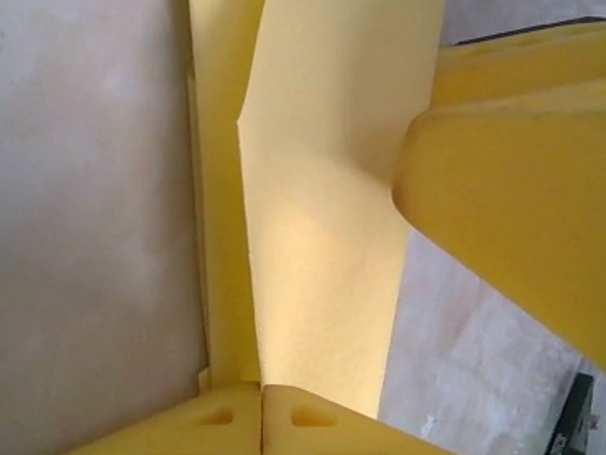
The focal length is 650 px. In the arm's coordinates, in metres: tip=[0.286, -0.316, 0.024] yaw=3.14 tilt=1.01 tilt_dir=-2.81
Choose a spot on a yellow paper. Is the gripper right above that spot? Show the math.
Yellow paper: pixel (353, 5)
Spot straight below the gripper: (214, 401)
Error right in the image ≈ 0.023 m
Error up in the image ≈ 0.059 m
Image right, in the arm's axes = (cos(yaw), sin(yaw)) = (cos(3.14), sin(3.14)) = (-1.000, 0.002)
Image up, in the arm's axes = (-sin(yaw), cos(yaw)) = (-0.002, -1.000)
Move = error right × image right + error up × image up = 0.023 × (-1.000, 0.002) + 0.059 × (-0.002, -1.000) = (-0.023, -0.059) m
Target = tip + move = (0.286, -0.316) + (-0.023, -0.059) = (0.263, -0.375) m
Length of the move = √((-0.023)² + (-0.059)²) = 0.063 m
Lined up (within 0.02 m)? 0.063 ≥ 0.02, so no
